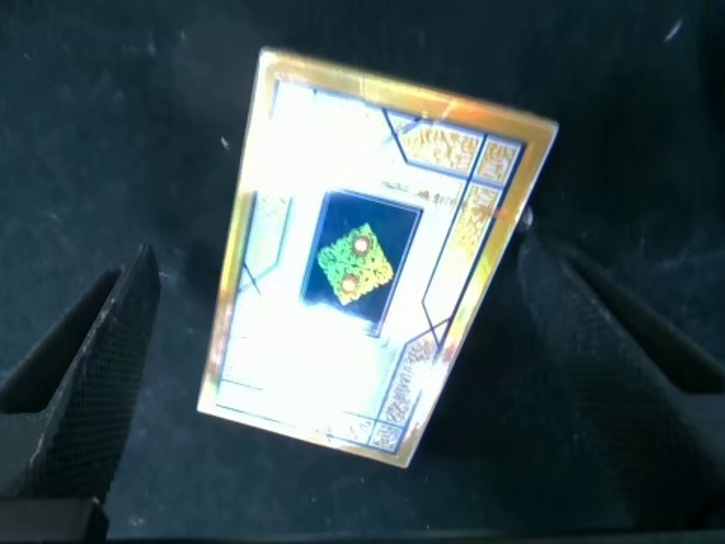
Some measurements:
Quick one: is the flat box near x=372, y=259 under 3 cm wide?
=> No.
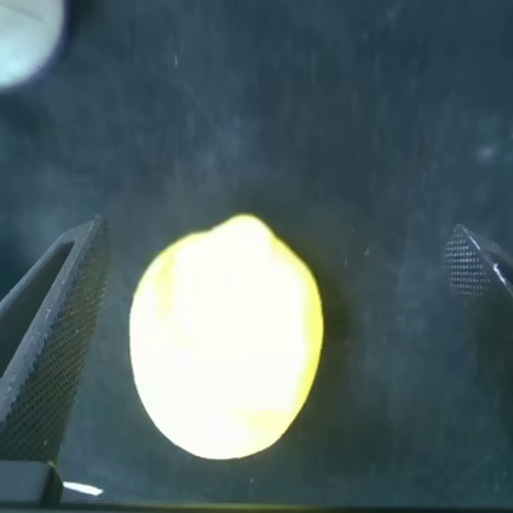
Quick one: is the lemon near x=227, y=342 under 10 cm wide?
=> Yes.
